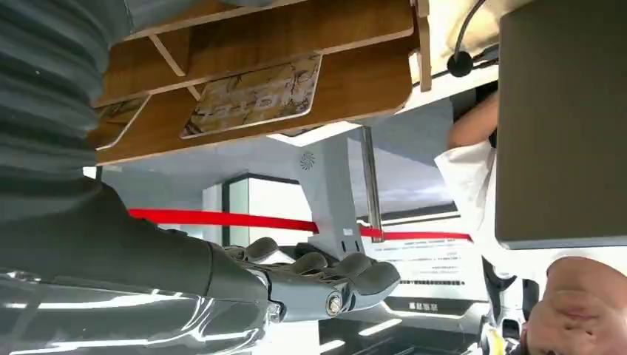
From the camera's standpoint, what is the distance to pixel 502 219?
13.9 cm

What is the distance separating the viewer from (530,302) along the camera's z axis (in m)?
1.51

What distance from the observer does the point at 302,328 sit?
3533 millimetres
